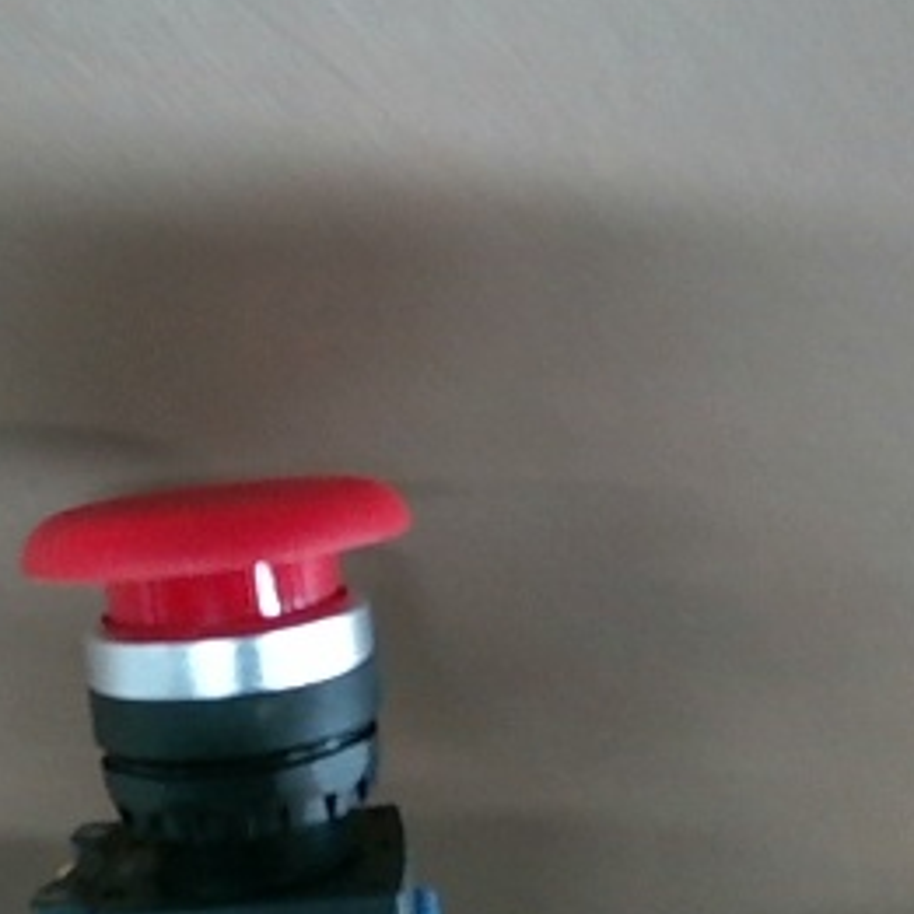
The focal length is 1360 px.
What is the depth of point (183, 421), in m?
0.163
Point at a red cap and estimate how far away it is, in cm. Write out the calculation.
Location: (229, 558)
Endpoints: (210, 489), (225, 635)
Apparent size = √((225 - 210)² + (635 - 489)²) = 147 px
True size ≈ 1.5 cm
Depth = focal length · true size / apparent size = 1360 · 1.5 / 147 = 13.9 cm
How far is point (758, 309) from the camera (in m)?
0.161
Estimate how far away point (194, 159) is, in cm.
15.4
